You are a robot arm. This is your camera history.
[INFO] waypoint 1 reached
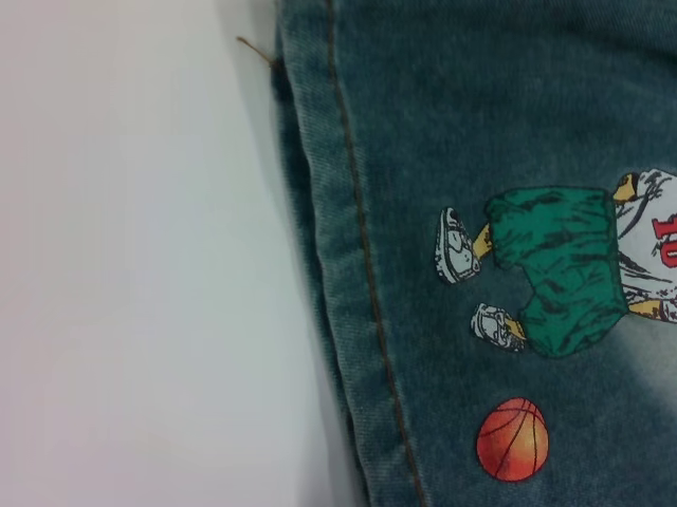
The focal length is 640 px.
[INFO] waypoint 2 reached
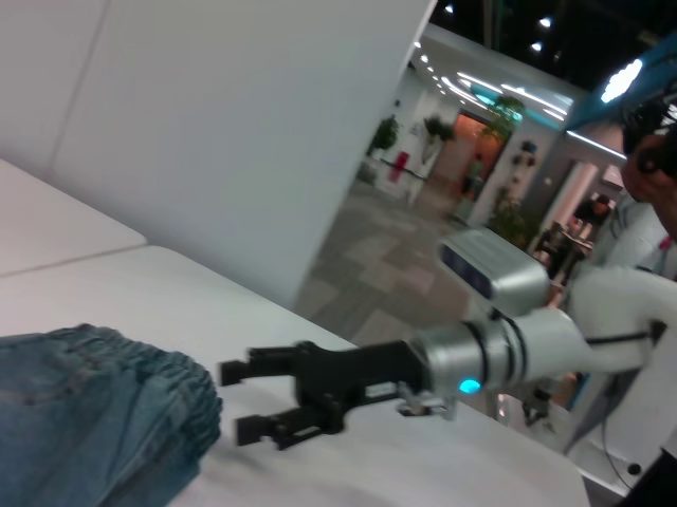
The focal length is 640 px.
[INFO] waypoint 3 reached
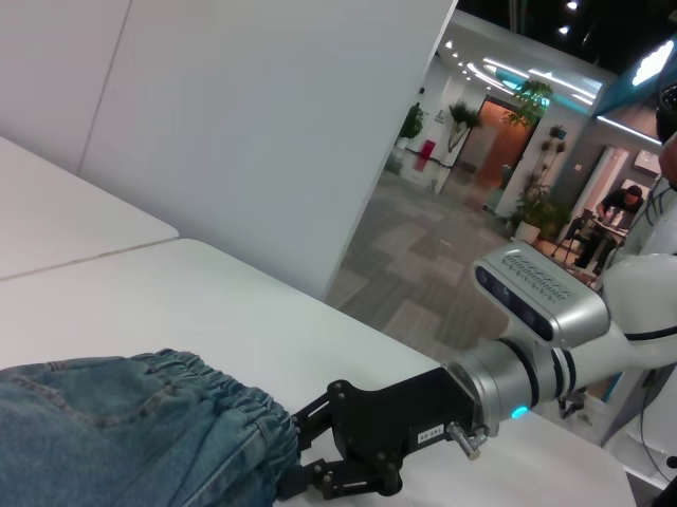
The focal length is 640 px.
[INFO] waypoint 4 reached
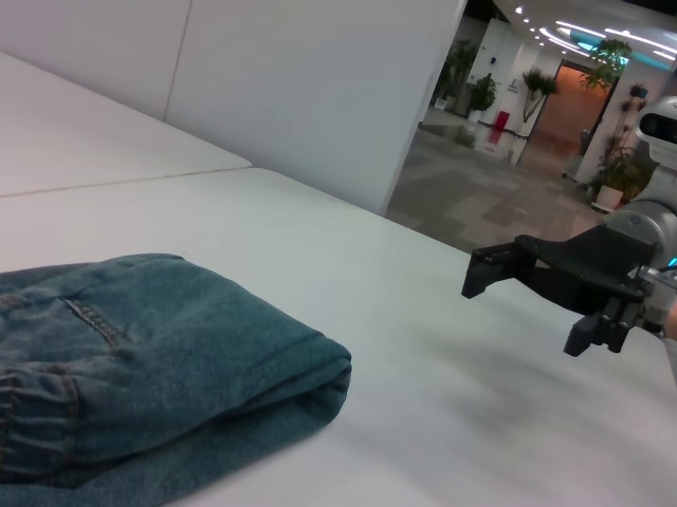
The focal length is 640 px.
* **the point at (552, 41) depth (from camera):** 5164 millimetres
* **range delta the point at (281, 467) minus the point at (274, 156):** -651 millimetres
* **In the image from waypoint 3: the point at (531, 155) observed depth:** 4876 millimetres
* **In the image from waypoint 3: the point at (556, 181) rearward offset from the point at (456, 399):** 4426 millimetres
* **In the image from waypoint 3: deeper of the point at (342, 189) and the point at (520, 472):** the point at (342, 189)
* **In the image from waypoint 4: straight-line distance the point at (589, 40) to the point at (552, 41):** 283 millimetres
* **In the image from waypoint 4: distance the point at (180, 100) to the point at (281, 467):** 808 millimetres
